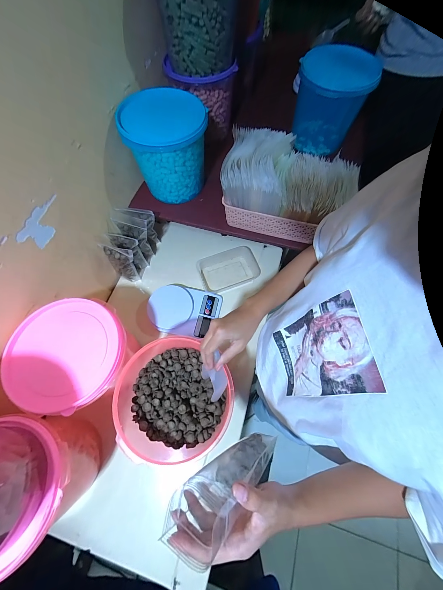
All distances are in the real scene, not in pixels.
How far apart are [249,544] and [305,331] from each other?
0.724ft

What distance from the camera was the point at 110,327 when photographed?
1.423 feet

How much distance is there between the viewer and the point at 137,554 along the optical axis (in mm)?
437

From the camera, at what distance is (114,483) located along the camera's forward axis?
0.50 metres

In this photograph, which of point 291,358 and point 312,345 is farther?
point 291,358

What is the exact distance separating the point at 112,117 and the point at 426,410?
759 millimetres

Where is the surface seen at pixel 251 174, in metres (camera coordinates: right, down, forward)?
(0.069, -0.274, 0.499)

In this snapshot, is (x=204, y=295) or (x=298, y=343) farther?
(x=204, y=295)

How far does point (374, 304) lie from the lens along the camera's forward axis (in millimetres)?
202

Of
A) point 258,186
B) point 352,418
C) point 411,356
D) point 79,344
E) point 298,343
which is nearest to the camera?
point 411,356

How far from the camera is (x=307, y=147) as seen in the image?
0.73 meters

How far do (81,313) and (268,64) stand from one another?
117.0cm

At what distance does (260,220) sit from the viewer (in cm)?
55.2

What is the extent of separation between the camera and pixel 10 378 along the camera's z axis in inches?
15.41

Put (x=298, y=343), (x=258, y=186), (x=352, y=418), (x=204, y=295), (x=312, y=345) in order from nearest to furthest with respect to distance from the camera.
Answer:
(x=352, y=418) → (x=312, y=345) → (x=298, y=343) → (x=258, y=186) → (x=204, y=295)

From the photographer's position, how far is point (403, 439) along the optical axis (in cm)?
16.9

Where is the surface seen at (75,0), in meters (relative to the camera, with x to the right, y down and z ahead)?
(-0.264, -0.534, 0.396)

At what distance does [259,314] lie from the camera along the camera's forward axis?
0.36 metres

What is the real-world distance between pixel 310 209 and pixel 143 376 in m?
0.52

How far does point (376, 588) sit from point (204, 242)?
1.73 meters

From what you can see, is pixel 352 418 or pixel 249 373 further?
pixel 249 373

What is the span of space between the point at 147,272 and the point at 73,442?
1.455 feet

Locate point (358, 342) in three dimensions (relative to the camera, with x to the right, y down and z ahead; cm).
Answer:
(13.0, 4.5, 20.9)
